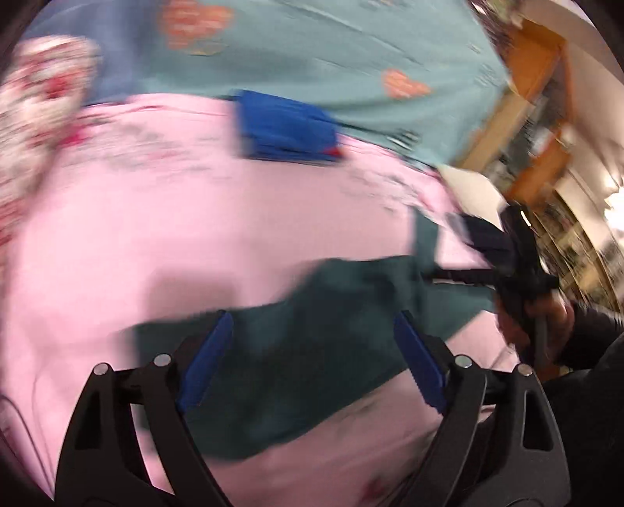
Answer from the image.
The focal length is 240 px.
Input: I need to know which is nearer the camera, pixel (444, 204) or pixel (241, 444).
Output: Looks like pixel (241, 444).
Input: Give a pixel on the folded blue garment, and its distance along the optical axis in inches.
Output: (287, 131), 16.0 inches
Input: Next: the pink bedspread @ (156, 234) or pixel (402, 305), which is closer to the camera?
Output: That would be the pink bedspread @ (156, 234).
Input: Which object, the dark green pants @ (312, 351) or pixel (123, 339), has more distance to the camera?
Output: That's the dark green pants @ (312, 351).
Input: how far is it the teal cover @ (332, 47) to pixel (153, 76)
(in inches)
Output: Just about 17.0 inches.
